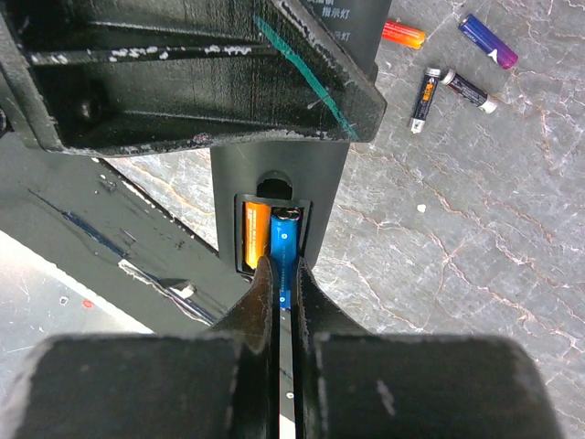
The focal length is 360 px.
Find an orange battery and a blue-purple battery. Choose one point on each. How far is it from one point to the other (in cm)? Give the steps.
Orange battery: at (257, 212), depth: about 12.6 cm
Blue-purple battery: at (473, 29), depth: about 21.8 cm
Difference across the image: about 16.9 cm
Depth difference = 21.8 - 12.6 = 9.2 cm
Total distance = sqrt(difference across the image^2 + depth difference^2) = sqrt(16.9^2 + 9.2^2) = 19.2 cm
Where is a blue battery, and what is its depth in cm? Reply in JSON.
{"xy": [285, 219], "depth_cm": 13.2}
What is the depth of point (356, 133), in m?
0.094
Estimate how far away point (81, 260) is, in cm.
31.7
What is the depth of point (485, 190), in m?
0.275
